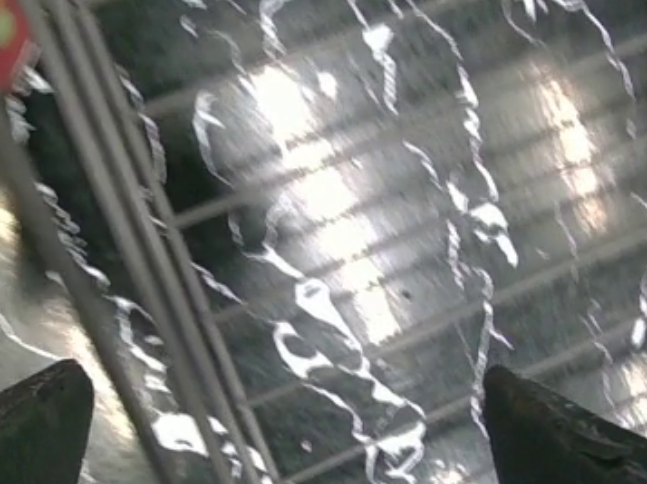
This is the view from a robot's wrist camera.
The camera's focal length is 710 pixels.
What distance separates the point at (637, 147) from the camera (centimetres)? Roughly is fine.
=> around 26 cm
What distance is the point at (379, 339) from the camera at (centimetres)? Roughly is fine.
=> around 24 cm
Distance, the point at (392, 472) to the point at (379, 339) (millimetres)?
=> around 54 mm
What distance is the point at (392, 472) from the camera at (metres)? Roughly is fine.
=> around 0.26 m
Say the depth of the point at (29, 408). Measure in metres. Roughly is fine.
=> around 0.11 m
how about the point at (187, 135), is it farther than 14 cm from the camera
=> yep
